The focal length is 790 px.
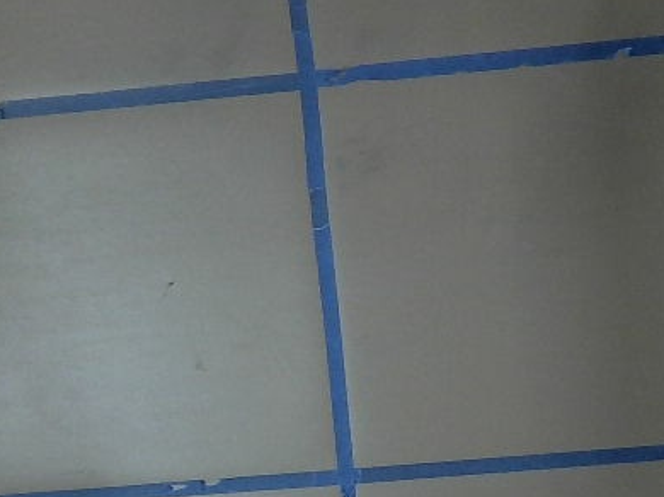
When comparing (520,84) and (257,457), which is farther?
(257,457)

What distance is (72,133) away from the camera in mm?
477

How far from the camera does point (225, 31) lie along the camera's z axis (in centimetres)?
46.3

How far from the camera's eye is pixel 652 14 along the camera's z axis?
17.38 inches

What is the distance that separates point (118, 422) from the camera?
496 millimetres

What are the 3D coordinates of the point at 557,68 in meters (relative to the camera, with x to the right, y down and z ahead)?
(0.128, -0.102, 0.449)

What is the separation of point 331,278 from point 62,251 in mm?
162

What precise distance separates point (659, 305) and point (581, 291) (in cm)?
4.7

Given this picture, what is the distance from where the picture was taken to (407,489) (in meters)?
0.486

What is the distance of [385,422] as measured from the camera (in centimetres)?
48.2

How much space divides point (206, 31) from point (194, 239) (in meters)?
0.119

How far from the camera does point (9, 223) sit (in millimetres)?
487

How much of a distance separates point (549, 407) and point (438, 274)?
0.107 m

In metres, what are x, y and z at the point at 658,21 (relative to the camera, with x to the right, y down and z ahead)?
(0.182, -0.127, 0.441)

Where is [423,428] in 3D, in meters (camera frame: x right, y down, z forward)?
(0.056, 0.111, 0.481)

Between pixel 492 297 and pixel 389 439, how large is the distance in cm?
10.9

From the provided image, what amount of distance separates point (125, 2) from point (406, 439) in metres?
0.305

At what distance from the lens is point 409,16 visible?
0.453 meters

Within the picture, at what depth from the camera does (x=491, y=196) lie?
461 millimetres
